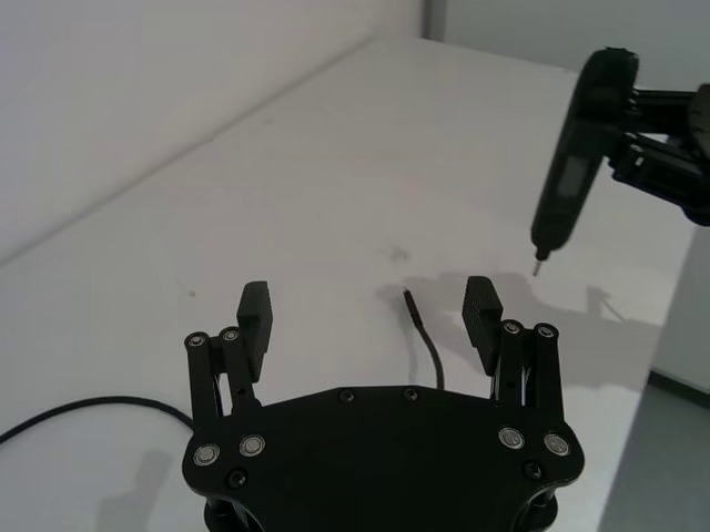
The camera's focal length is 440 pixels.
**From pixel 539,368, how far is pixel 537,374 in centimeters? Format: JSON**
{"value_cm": 0.2}

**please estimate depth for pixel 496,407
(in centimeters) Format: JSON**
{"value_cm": 10.9}

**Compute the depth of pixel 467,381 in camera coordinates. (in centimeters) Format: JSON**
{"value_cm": 30.1}

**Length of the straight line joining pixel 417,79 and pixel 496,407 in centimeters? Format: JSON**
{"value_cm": 57.9}

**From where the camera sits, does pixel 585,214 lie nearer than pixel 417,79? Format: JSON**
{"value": true}

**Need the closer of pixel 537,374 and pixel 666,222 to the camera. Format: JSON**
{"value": "pixel 537,374"}

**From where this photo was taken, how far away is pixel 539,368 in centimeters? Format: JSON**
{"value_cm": 13.5}

